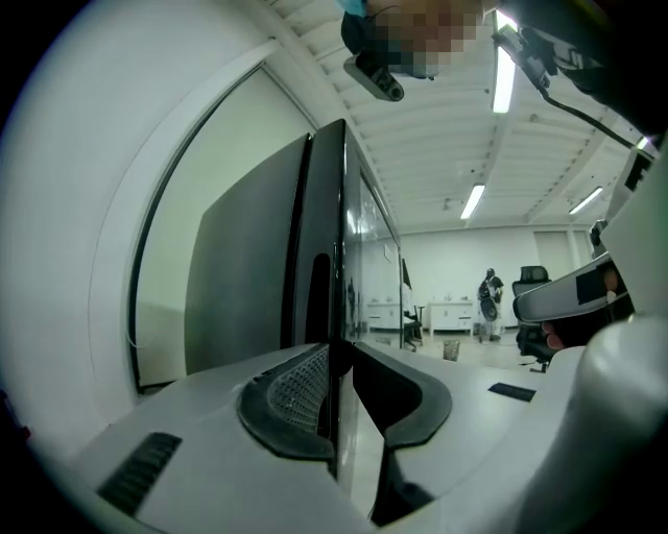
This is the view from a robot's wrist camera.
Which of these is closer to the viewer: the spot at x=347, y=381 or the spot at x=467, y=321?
the spot at x=347, y=381
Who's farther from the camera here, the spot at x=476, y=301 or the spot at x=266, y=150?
the spot at x=476, y=301
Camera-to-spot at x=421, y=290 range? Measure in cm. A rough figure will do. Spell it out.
three hundred seventy-two centimetres
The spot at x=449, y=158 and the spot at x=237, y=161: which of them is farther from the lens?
the spot at x=449, y=158
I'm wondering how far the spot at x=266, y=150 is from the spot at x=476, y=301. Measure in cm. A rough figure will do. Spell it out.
four hundred eighty centimetres
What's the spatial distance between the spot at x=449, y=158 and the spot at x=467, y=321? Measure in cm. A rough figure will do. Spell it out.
three hundred fifty-six centimetres
